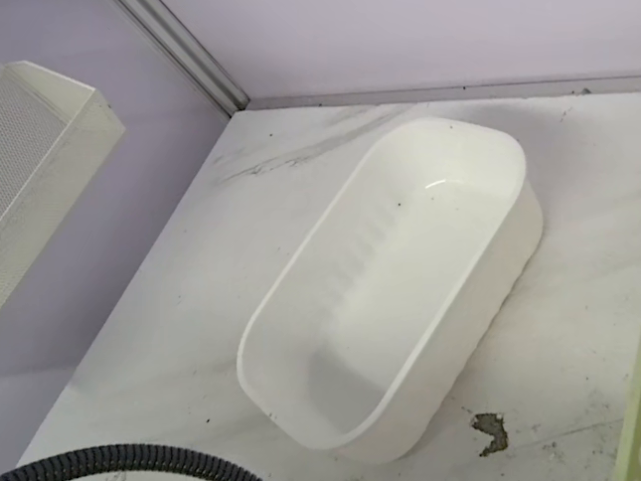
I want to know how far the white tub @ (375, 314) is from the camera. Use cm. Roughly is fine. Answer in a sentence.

The range from the camera to the white tub @ (375, 314) is 54 centimeters.

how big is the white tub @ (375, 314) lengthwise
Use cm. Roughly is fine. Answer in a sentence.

The estimated length of the white tub @ (375, 314) is 26 centimeters.

